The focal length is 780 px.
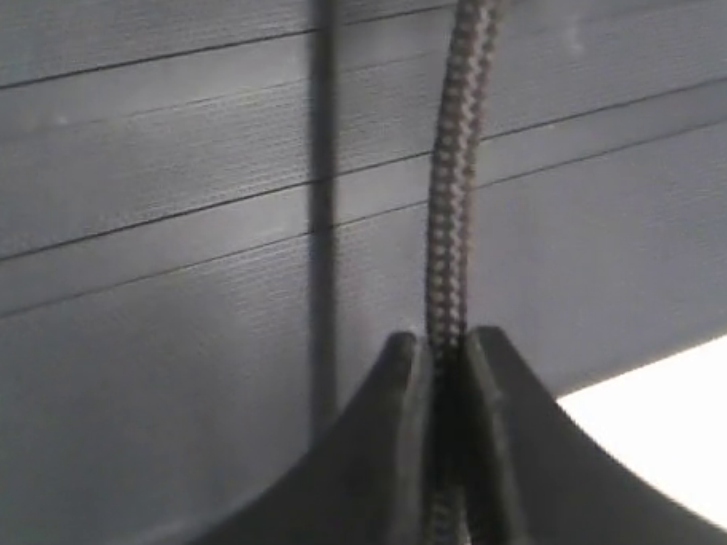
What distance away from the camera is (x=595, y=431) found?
276mm

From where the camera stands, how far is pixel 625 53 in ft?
0.72

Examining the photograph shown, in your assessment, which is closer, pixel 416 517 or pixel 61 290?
pixel 416 517

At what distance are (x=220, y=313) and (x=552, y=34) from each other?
11.9cm

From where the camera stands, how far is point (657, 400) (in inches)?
11.14

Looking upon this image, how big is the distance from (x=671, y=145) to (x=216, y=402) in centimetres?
14.4

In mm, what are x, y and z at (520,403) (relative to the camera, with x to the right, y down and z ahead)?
(18, 15, 92)

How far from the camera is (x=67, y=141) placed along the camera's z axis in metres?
0.19

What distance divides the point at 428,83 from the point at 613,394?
13.8cm

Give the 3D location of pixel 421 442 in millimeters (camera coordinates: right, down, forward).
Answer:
(7, 19, 91)

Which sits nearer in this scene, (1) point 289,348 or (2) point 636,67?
(1) point 289,348

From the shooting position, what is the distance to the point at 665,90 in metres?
0.22

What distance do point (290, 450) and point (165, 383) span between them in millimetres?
33

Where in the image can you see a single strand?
(464, 94)

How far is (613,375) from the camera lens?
0.693ft

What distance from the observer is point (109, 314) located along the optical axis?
185 mm

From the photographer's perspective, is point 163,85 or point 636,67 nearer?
point 163,85

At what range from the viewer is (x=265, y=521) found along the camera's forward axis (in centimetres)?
7.0
